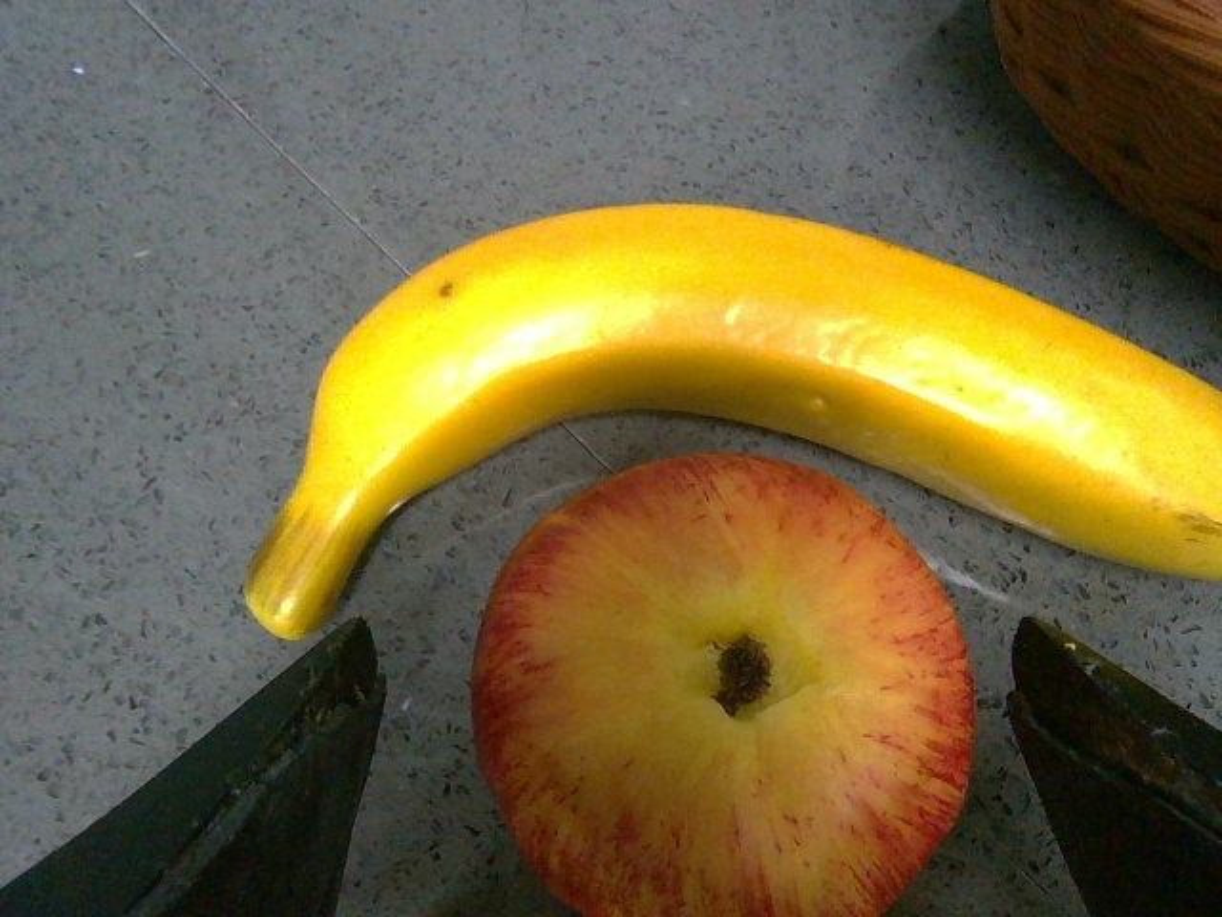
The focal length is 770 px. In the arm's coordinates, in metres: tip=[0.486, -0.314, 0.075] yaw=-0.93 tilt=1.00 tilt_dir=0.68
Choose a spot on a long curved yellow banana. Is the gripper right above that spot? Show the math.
Long curved yellow banana: pixel (837, 339)
Going straight down, the gripper lands at: (677, 630)
Error right in the picture ≈ 0.030 m
Error up in the picture ≈ 0.055 m
Picture right, in the arm's axes = (cos(yaw), sin(yaw)) = (cos(-0.93), sin(-0.93)) = (0.598, -0.802)
Picture up, in the arm's axes = (-sin(yaw), cos(yaw)) = (0.802, 0.598)
Move = error right × picture right + error up × picture up = 0.030 × (0.598, -0.802) + 0.055 × (0.802, 0.598) = (0.062, 0.009) m
Target = tip + move = (0.486, -0.314) + (0.062, 0.009) = (0.548, -0.305) m
Length of the move = √(0.062² + 0.009²) = 0.063 m
Lined up (within 0.02 m)? 0.063 ≥ 0.02, so no
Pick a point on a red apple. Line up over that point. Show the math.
Red apple: pixel (722, 707)
Going straight down, the gripper lands at: (677, 630)
Error right in the picture ≈ 0.005 m
Error up in the picture ≈ -0.012 m
Picture right, in the arm's axes = (cos(yaw), sin(yaw)) = (cos(-0.93), sin(-0.93)) = (0.598, -0.802)
Picture up, in the arm's axes = (-sin(yaw), cos(yaw)) = (0.802, 0.598)
Move = error right × picture right + error up × picture up = 0.005 × (0.598, -0.802) + (-0.012) × (0.802, 0.598) = (-0.007, -0.011) m
Target = tip + move = (0.486, -0.314) + (-0.007, -0.011) = (0.479, -0.325) m
Length of the move = √((-0.007)² + (-0.011)²) = 0.013 m
Lined up before the move (within 0.02 m)? 0.013 < 0.02, so yes
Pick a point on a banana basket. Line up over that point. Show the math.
Banana basket: pixel (1117, 75)
Going straight down, the gripper lands at: (677, 630)
Error right in the picture ≈ 0.092 m
Error up in the picture ≈ 0.115 m
Picture right, in the arm's axes = (cos(yaw), sin(yaw)) = (cos(-0.93), sin(-0.93)) = (0.598, -0.802)
Picture up, in the arm's axes = (-sin(yaw), cos(yaw)) = (0.802, 0.598)
Move = error right × picture right + error up × picture up = 0.092 × (0.598, -0.802) + 0.115 × (0.802, 0.598) = (0.147, -0.005) m
Target = tip + move = (0.486, -0.314) + (0.147, -0.005) = (0.633, -0.319) m
Length of the move = √(0.147² + (-0.005)²) = 0.147 m
Lined up before the move (within 0.02 m)? 0.147 ≥ 0.02, so no
